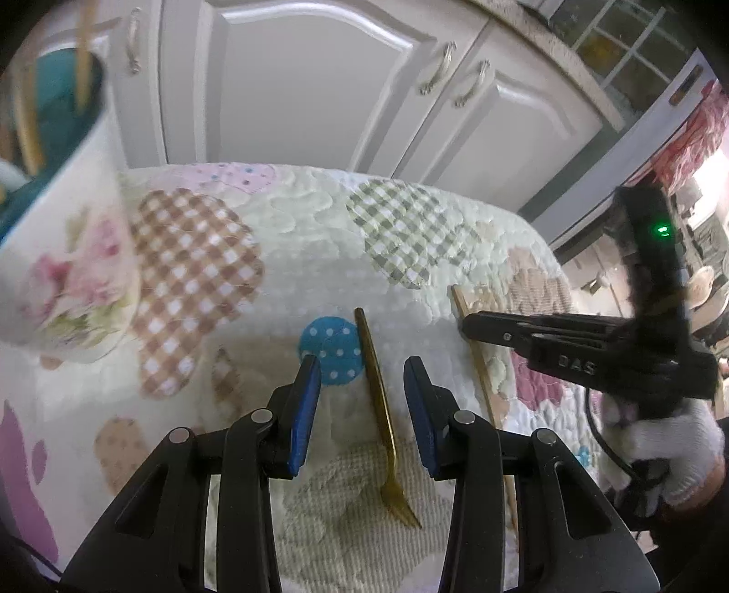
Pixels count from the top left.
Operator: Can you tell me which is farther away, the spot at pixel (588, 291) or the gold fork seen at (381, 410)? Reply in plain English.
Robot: Of the spot at pixel (588, 291) and the gold fork seen at (381, 410), the more remote from the camera is the spot at pixel (588, 291).
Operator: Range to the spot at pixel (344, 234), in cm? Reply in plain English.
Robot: The spot at pixel (344, 234) has a depth from the camera of 20.2 centimeters.
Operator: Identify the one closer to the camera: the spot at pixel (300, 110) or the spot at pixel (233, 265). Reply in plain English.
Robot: The spot at pixel (300, 110) and the spot at pixel (233, 265) differ in depth, and the closer of them is the spot at pixel (233, 265).
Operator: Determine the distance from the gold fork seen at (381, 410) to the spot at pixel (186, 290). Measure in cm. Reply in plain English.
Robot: distance from the gold fork seen at (381, 410) to the spot at pixel (186, 290) is roughly 13.7 centimeters
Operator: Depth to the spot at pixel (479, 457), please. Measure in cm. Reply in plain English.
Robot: The range from the camera to the spot at pixel (479, 457) is 5.9 centimeters.
